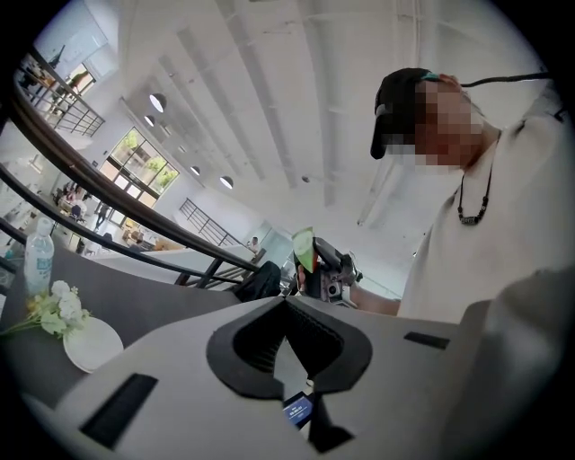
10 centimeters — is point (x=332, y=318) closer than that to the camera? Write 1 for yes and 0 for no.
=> 1
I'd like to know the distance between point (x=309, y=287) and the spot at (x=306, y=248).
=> roughly 10.1 centimeters
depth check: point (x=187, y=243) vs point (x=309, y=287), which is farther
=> point (x=187, y=243)
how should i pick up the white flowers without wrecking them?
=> hold them gently by the green stems and avoid squeezing the petals.
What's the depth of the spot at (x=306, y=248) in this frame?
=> roughly 25.8 centimeters
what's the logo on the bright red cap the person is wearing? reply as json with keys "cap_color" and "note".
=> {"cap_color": "black", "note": "the cap is black, not bright red, and no logo can be made out"}
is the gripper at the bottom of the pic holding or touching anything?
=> can't tell for sure
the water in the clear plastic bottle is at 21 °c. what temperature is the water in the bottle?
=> 21 °c
